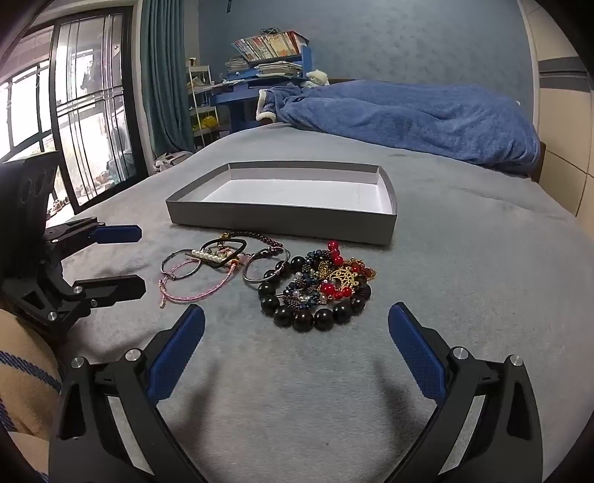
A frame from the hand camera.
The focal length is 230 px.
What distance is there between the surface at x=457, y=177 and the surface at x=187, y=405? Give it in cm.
66.6 cm
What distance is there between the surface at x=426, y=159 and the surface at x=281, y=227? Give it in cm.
61.2 cm
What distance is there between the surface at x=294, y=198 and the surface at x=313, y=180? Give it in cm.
8.0 cm
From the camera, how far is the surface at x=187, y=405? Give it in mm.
101 mm
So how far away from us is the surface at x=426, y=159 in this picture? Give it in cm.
60.2 cm
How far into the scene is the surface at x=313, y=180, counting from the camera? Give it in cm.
40.0 cm
